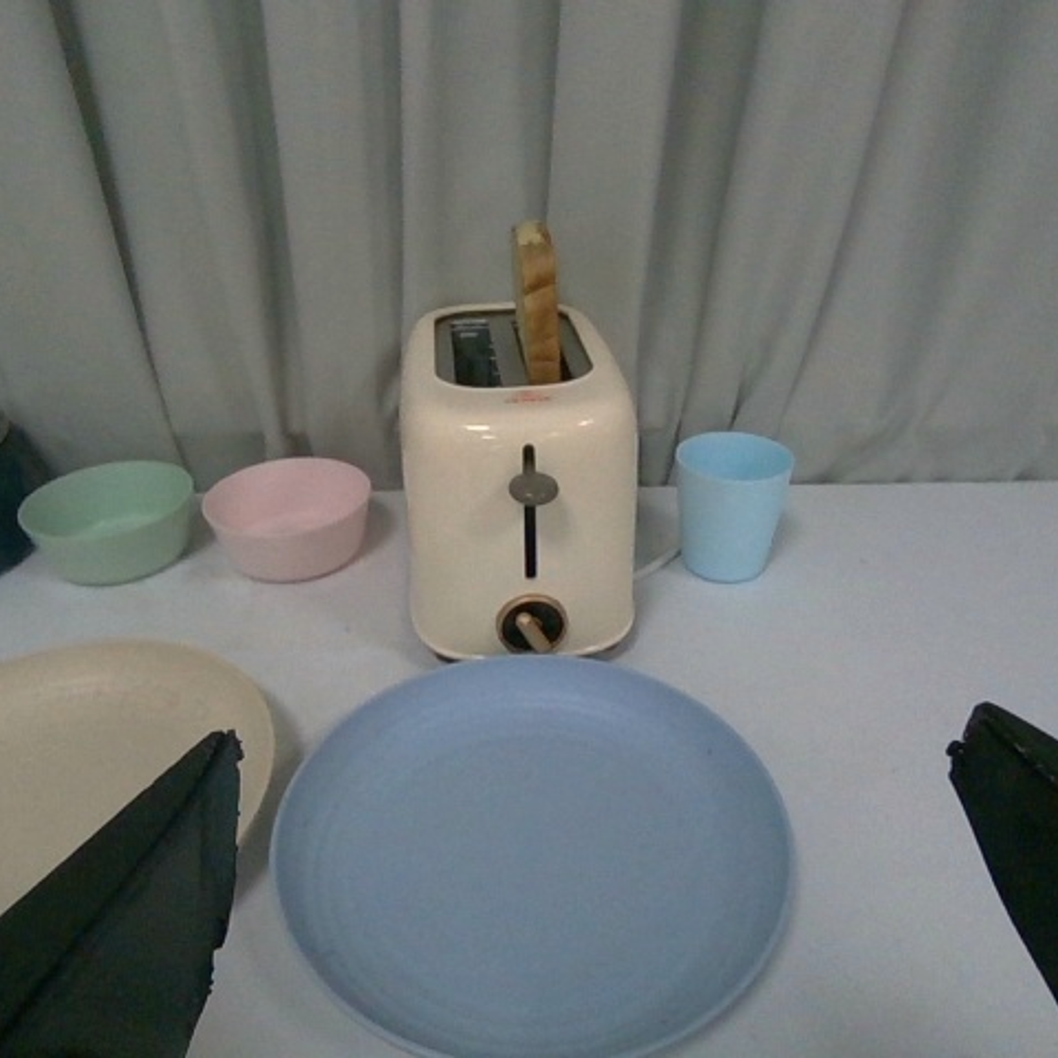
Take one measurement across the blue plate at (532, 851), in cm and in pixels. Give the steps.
Actual size ~ 22.1 cm
Edges: (272, 857), (792, 857)
Apparent size = 792 - 272 = 520 px
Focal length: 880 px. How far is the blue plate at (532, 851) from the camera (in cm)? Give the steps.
Distance from the camera = focal length * actual size / apparent size = 880 * 22.1 / 520 = 37.4 cm
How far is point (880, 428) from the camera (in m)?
0.671
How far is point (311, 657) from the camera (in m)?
0.533
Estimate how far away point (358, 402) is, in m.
0.651
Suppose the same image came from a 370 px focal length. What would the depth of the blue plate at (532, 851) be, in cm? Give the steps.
Distance from the camera = focal length * actual size / apparent size = 370 * 22.1 / 520 = 15.7 cm
